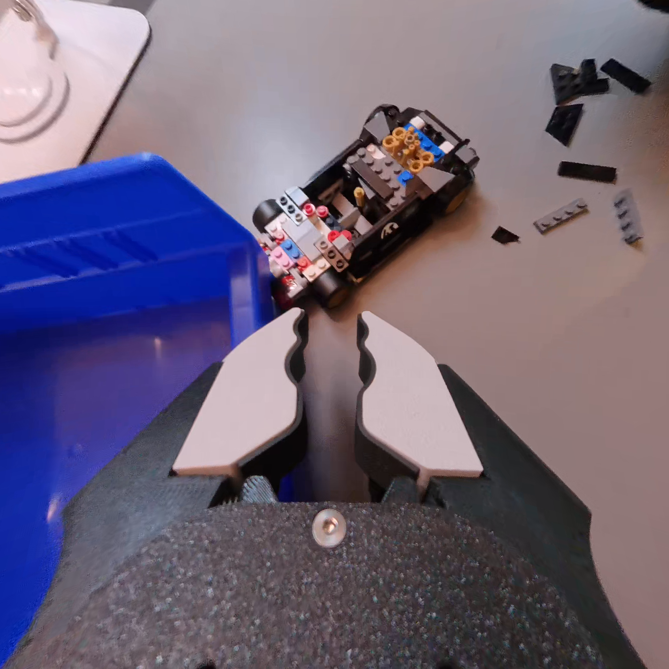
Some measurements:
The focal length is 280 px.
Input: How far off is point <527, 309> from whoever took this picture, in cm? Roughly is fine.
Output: 17 centimeters
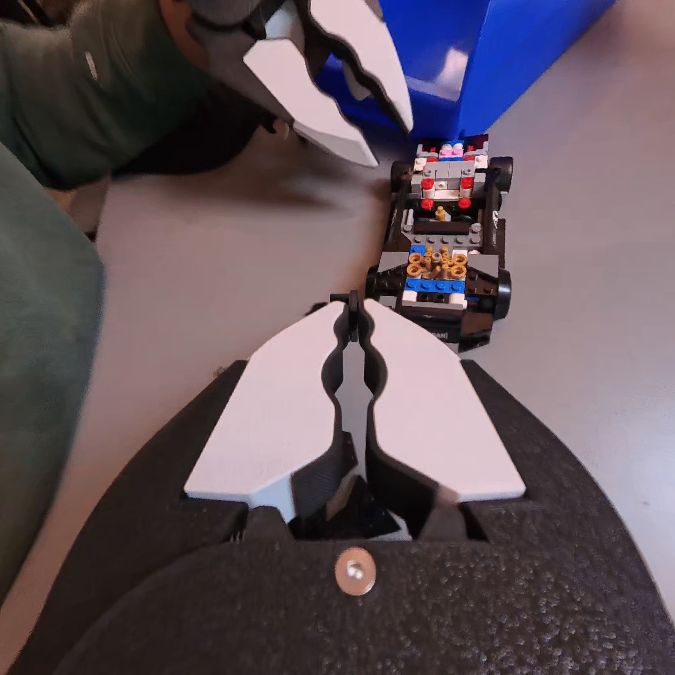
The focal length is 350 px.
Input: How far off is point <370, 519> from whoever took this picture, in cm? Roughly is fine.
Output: 17 centimeters
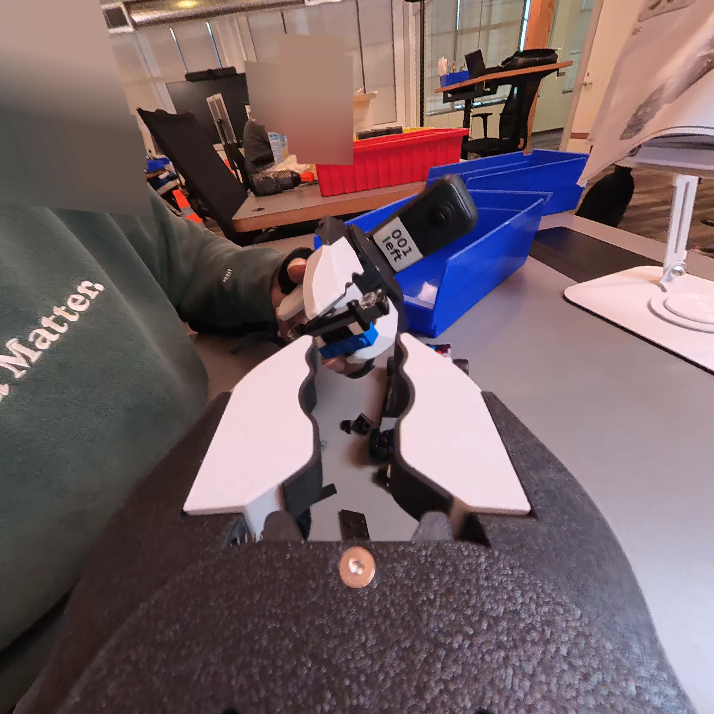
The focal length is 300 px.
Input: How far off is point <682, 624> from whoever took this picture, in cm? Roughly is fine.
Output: 15 centimeters
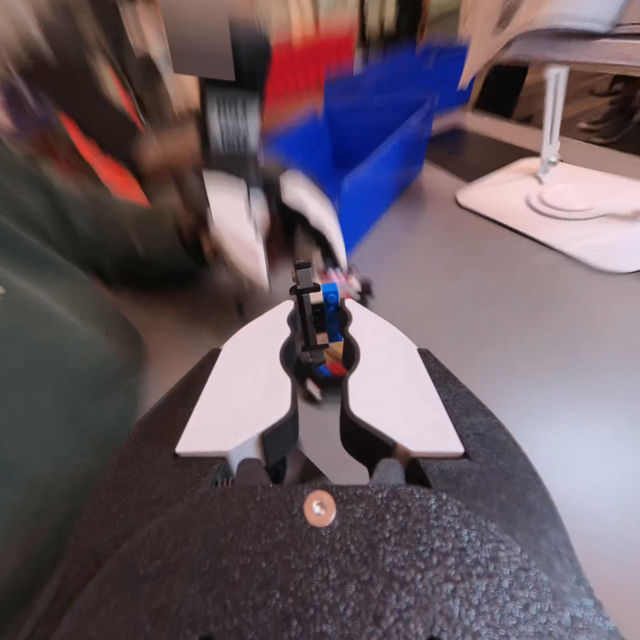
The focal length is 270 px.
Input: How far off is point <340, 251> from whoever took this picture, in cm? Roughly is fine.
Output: 17 centimeters
